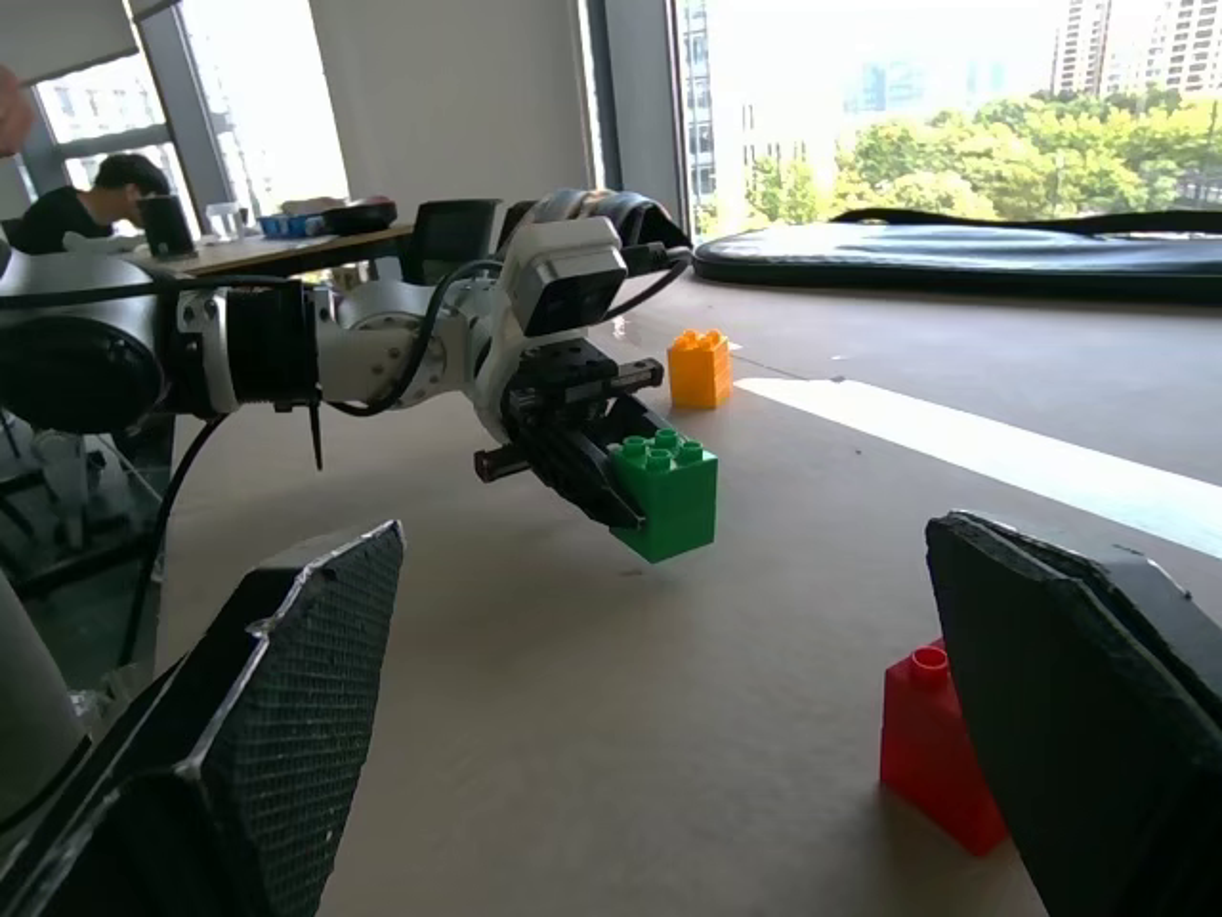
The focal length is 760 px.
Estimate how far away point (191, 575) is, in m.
0.336
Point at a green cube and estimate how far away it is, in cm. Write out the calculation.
Position in the image: (669, 472)
Edges: (662, 430), (666, 558)
Apparent span = √((666 − 662)² + (558 − 430)²) = 128 px
True span ≈ 5.1 cm
Distance from the camera = focal length × true span ÷ apparent span = 760 × 5.1 ÷ 128 = 30.3 cm
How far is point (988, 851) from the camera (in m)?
0.179
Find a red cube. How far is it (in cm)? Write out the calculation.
Position in the image: (919, 726)
Edges: (895, 663), (954, 837)
Apparent span = √((954 − 895)² + (837 − 663)²) = 184 px
True span ≈ 4.5 cm
Distance from the camera = focal length × true span ÷ apparent span = 760 × 4.5 ÷ 184 = 18.6 cm
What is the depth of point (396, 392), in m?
0.380
